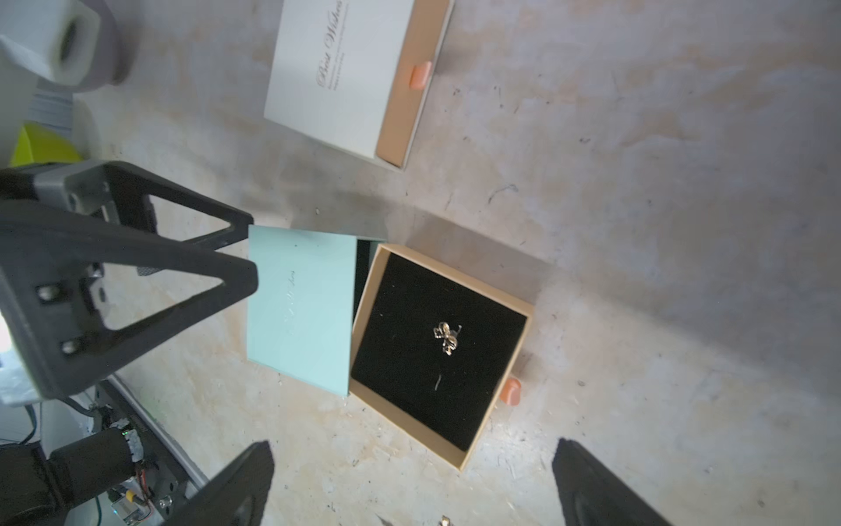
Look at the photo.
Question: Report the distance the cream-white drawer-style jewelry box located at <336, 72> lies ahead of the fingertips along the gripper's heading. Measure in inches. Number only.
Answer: 5.3

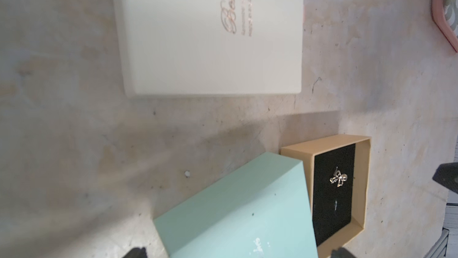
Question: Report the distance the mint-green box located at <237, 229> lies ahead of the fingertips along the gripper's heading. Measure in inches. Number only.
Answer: 0.5

